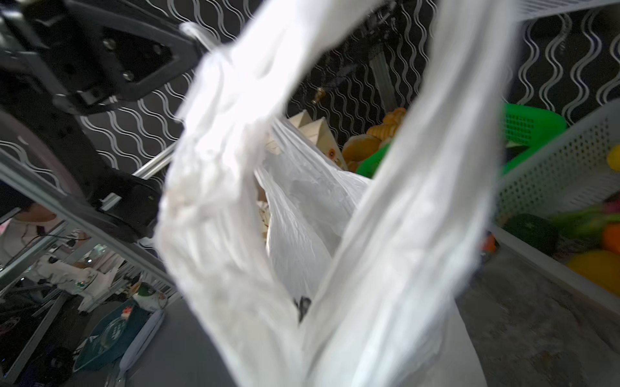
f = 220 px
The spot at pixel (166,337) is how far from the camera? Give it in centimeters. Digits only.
66.9

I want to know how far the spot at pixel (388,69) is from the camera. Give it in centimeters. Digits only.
78.8

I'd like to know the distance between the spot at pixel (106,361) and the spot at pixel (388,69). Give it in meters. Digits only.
1.297

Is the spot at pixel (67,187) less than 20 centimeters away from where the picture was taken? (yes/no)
no

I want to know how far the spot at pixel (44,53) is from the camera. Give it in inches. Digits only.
5.5

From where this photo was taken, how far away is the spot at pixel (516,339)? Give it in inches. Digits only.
12.6

